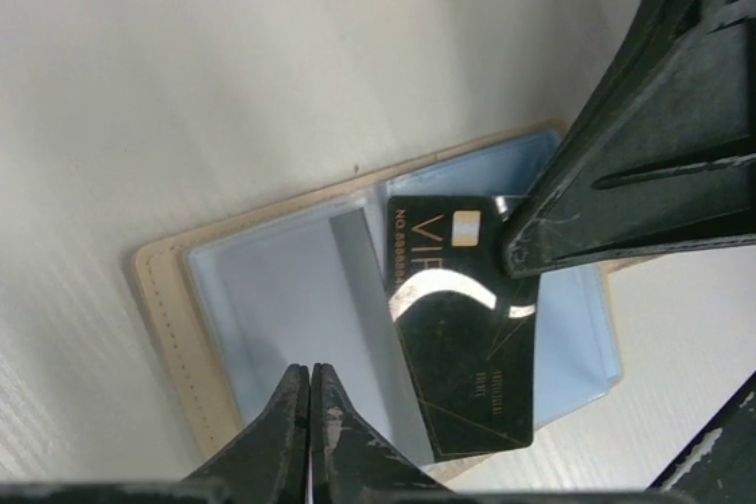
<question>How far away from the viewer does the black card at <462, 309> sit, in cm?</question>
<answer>The depth of the black card at <462, 309> is 18.5 cm.</answer>
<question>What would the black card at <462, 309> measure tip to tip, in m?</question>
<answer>In real life, the black card at <462, 309> is about 0.083 m long.</answer>
